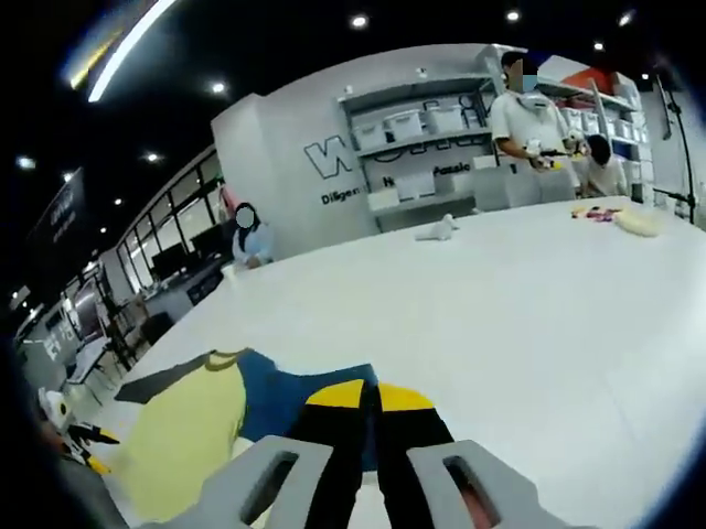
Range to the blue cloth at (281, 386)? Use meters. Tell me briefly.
0.32 metres.
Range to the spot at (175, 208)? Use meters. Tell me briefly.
3.32 metres.
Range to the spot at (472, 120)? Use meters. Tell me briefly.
2.08 metres.
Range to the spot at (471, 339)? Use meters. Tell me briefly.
0.31 metres.
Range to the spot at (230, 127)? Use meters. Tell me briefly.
2.10 metres.
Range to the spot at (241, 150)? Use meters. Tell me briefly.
2.23 metres.
